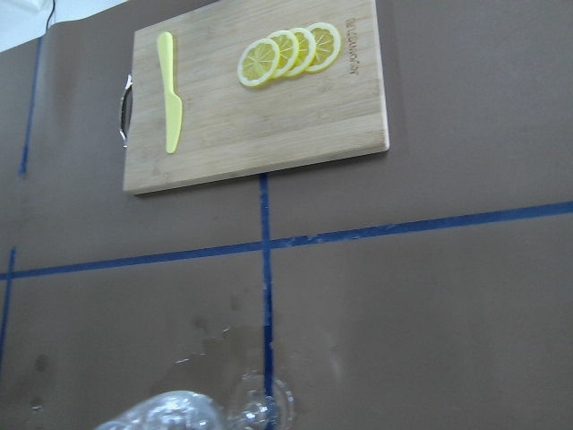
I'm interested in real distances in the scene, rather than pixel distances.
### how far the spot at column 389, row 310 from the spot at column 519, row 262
Roughly 4.8 in.

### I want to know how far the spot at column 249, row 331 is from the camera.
The camera is 17.3 in from the spot at column 249, row 331.

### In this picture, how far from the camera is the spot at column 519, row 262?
About 14.3 in.

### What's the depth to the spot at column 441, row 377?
Roughly 14.4 in from the viewpoint.

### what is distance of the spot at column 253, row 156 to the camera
Estimated at 18.4 in.

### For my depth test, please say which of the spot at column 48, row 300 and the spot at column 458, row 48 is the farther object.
Looks like the spot at column 48, row 300.

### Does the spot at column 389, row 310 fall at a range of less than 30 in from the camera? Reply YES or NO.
YES

